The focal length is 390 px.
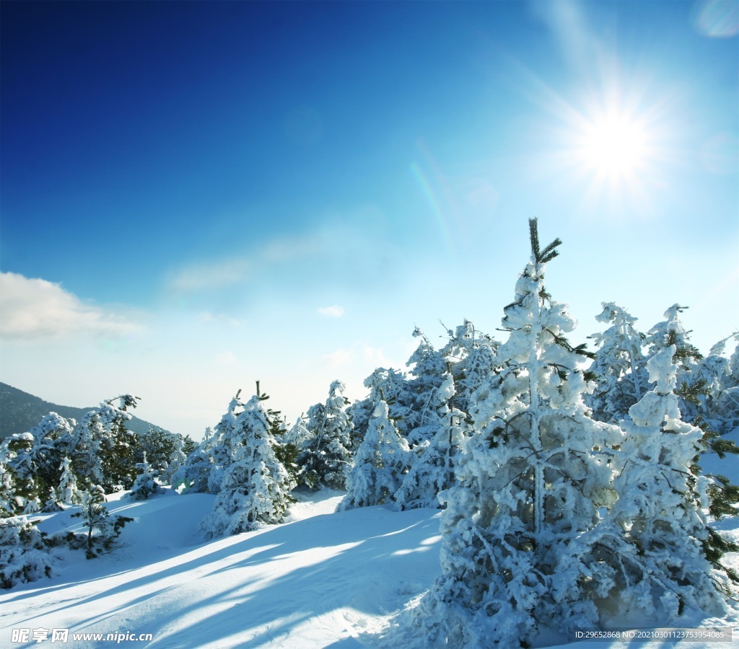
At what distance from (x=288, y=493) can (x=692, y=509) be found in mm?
17429

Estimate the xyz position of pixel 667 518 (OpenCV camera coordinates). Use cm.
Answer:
(478, 311, 623)

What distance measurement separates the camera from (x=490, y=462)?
6770 mm

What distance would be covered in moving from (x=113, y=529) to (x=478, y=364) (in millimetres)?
24199

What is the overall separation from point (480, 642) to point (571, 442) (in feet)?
11.3

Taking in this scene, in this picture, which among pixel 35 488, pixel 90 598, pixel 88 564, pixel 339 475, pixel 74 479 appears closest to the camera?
pixel 90 598

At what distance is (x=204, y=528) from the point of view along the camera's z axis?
17.7 meters

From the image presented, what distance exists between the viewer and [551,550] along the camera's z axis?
635 cm

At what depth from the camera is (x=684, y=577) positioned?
575 centimetres

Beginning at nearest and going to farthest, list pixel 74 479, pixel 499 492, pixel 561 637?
pixel 561 637 < pixel 499 492 < pixel 74 479

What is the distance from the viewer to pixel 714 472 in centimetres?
1442

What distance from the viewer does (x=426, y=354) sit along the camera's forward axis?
111ft

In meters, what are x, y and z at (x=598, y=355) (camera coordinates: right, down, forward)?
(13.50, 1.85, 22.88)

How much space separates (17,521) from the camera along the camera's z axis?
13.8 m

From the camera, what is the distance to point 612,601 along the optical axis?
5.85 metres

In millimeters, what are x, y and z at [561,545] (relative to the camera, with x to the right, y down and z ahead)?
(3110, 3577, 6277)

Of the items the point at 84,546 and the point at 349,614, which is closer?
the point at 349,614

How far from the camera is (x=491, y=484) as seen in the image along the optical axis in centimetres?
714

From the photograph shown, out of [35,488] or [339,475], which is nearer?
[35,488]

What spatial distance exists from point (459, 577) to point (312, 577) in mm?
4195

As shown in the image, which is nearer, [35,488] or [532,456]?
[532,456]

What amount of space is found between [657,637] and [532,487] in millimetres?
2483

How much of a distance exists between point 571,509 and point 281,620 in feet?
17.6
